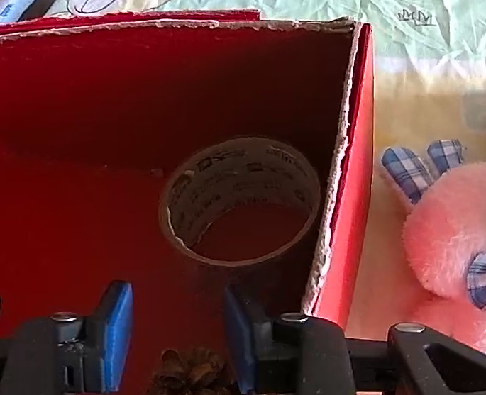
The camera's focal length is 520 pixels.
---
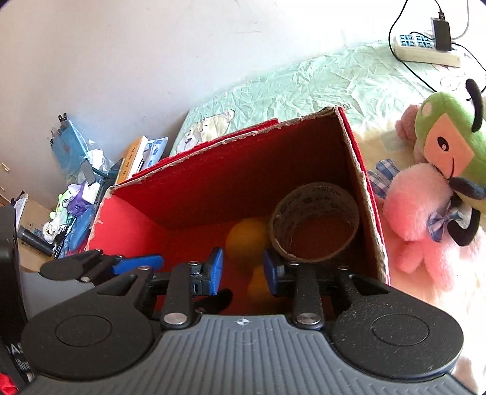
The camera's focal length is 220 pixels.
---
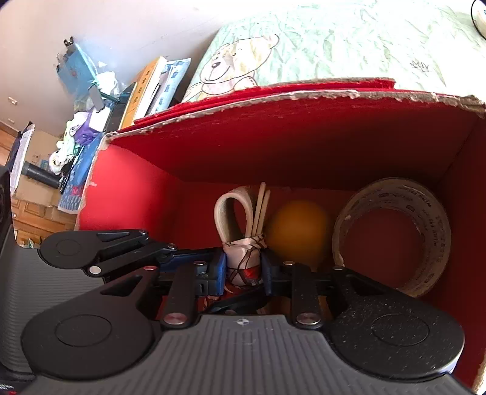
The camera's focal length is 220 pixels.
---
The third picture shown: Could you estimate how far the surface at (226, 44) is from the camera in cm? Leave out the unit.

36.0

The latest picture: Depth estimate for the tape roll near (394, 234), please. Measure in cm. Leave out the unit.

14.4

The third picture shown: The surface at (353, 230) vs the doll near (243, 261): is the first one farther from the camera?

yes

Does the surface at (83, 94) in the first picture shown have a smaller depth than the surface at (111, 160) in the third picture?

no

